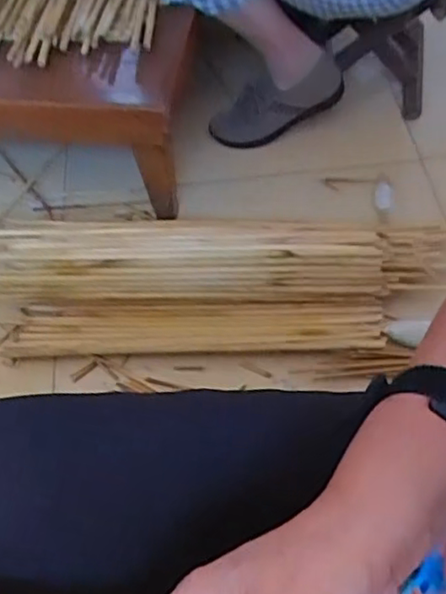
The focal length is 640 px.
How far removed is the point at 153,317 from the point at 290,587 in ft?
2.24

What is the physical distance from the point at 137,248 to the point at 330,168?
412 millimetres

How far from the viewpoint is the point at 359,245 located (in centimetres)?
88.7

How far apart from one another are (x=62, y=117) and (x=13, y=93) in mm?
73

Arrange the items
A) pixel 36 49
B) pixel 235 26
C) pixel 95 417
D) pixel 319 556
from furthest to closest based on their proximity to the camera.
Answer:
pixel 235 26 → pixel 36 49 → pixel 95 417 → pixel 319 556

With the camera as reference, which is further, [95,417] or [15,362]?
[15,362]

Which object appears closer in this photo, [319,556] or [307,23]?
[319,556]

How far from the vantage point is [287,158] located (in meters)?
1.11

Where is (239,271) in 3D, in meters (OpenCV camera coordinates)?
(0.022, -0.035, 0.887)

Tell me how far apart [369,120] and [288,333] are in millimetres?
517

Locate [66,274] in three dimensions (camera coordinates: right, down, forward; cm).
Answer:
(-21.6, -3.1, 88.0)

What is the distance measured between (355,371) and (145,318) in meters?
0.30

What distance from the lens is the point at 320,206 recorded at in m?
1.09

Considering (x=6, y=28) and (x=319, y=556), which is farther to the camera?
(x=6, y=28)

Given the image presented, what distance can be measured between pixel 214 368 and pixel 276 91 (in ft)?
1.81

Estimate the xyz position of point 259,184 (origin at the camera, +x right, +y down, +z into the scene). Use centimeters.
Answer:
(6.2, -19.3, 109.4)

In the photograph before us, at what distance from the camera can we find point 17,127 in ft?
3.06

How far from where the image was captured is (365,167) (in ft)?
3.69

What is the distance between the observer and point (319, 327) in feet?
2.95

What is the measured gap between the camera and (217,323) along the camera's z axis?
2.983 feet

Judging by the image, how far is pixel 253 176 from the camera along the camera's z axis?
3.606ft

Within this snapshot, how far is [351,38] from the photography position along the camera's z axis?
1227mm

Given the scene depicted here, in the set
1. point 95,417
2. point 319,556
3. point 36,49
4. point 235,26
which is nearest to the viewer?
point 319,556
